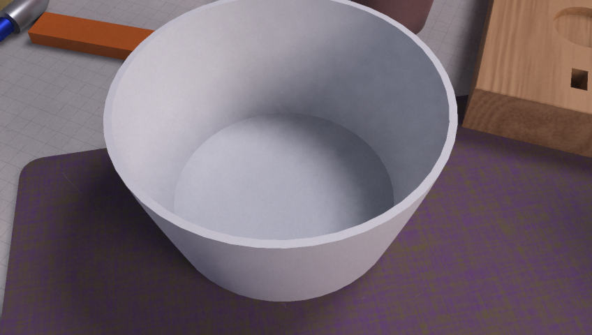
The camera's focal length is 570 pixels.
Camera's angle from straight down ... 38°
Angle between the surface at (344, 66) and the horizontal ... 79°
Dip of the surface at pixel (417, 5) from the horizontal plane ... 83°
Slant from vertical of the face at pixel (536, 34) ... 90°
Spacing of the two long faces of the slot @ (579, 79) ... 0.008 meters
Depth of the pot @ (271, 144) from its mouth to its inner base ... 0.067 meters
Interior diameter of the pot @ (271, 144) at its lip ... 0.133 meters
